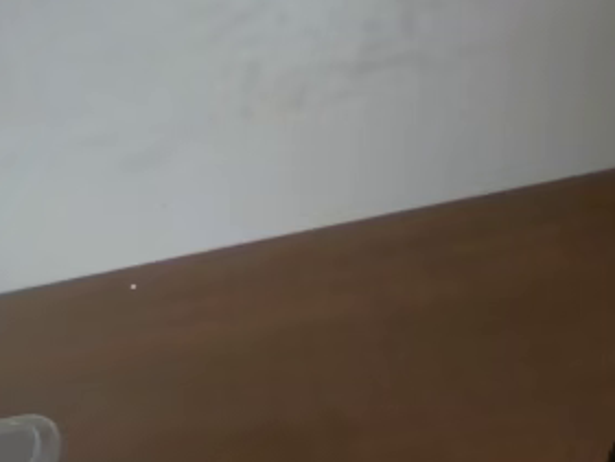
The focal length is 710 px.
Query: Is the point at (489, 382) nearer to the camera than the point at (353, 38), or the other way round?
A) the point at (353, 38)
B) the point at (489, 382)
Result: B) the point at (489, 382)
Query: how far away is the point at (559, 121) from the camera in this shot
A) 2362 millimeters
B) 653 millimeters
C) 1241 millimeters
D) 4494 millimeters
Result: B) 653 millimeters
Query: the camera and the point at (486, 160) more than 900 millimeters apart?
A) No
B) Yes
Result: A) No
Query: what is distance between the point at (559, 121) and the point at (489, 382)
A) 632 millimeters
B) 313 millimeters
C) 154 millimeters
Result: B) 313 millimeters
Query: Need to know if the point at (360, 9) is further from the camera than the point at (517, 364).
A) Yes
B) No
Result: A) Yes
